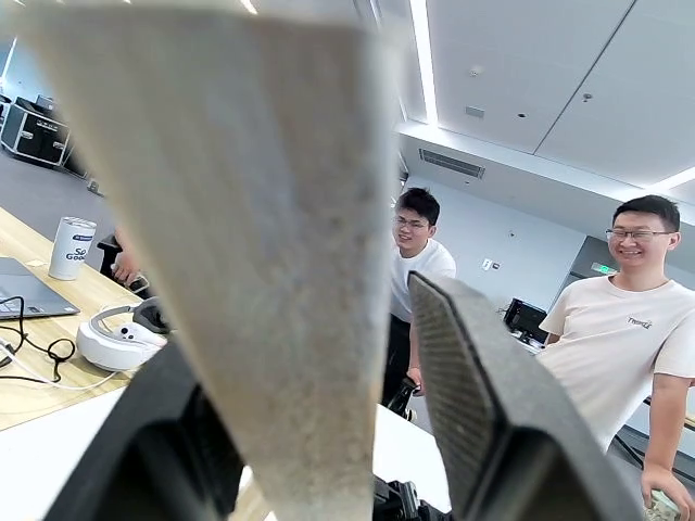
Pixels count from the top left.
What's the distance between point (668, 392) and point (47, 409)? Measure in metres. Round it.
approximately 1.50 m
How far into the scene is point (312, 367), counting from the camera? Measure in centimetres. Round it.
approximately 6 cm
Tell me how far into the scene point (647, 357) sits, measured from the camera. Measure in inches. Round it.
approximately 42 in
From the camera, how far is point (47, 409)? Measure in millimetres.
approximately 531 mm
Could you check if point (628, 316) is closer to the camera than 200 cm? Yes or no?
yes
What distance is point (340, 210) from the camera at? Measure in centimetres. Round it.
approximately 4 cm
